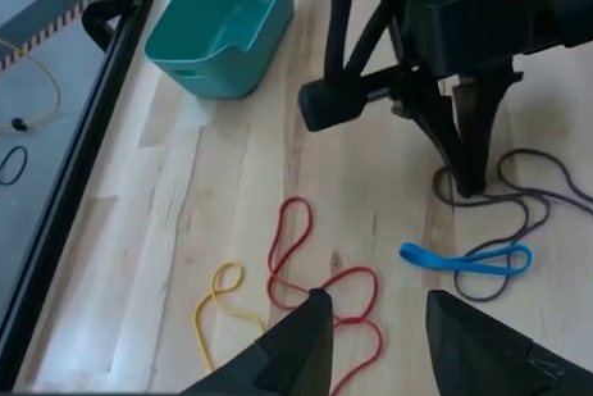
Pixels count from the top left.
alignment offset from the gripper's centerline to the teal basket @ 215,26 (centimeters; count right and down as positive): -15.1, -11.6
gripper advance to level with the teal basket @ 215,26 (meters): 0.405
